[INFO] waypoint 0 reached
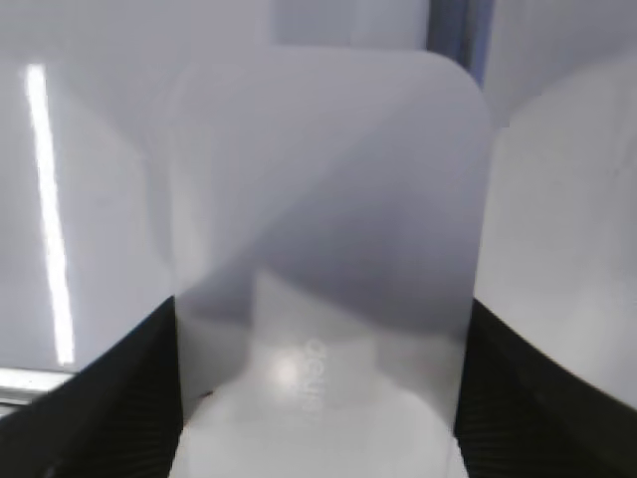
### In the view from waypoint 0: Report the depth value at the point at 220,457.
~10.7 centimeters.

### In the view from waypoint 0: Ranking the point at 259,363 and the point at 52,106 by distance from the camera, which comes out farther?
The point at 52,106.

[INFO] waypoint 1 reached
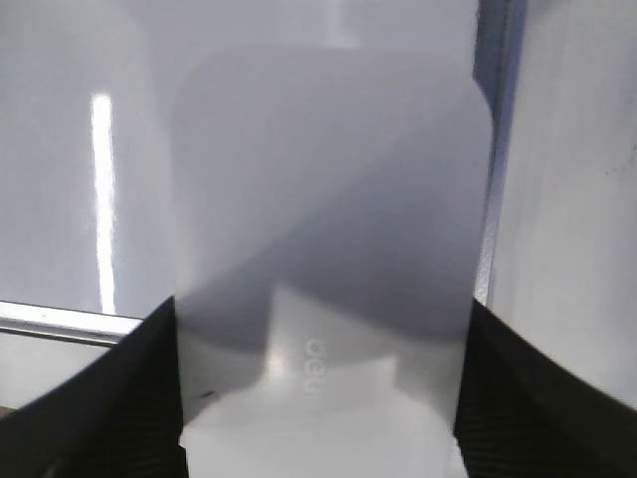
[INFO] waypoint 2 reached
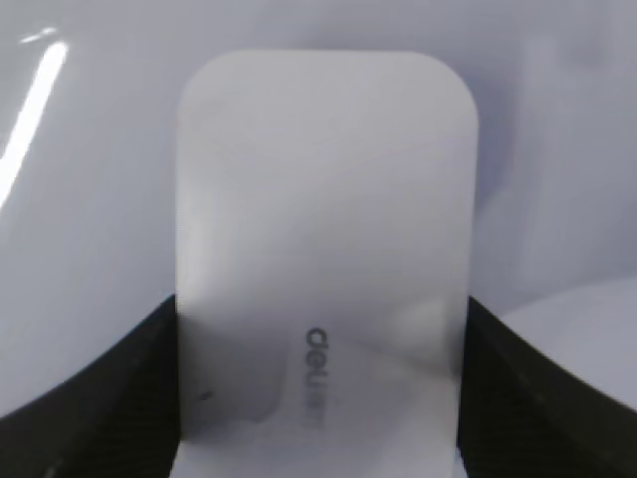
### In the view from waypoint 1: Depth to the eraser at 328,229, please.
~9.6 centimeters.

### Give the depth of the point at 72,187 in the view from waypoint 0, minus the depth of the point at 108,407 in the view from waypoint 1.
11.7 centimeters.

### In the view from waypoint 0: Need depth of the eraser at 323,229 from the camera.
~9.5 centimeters.

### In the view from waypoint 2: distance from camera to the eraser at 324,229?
~9.7 centimeters.

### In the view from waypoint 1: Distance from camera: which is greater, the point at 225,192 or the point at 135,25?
The point at 135,25.

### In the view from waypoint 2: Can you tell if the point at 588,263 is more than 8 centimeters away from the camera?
Yes.

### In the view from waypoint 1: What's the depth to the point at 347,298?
~9.8 centimeters.

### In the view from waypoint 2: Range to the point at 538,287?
~14.0 centimeters.

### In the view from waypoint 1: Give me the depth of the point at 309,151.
~9.4 centimeters.

